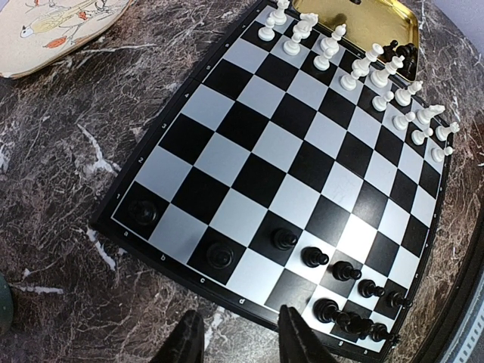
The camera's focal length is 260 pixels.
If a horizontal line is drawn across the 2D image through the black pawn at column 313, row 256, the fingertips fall below it.
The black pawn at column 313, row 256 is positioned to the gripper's right.
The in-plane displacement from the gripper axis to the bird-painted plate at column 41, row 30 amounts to 225 millimeters left and 163 millimeters up.
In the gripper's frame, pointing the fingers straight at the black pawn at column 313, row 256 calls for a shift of 53 millimeters right and 32 millimeters down.
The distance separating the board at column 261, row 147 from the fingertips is 133 millimeters.
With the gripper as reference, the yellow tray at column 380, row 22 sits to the right.
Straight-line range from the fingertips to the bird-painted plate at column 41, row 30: 337 millimeters.
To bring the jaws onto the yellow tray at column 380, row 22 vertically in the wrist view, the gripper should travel 180 millimeters up.
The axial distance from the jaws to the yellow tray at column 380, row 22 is 282 millimeters.
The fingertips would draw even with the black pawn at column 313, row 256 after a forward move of 76 millimeters.
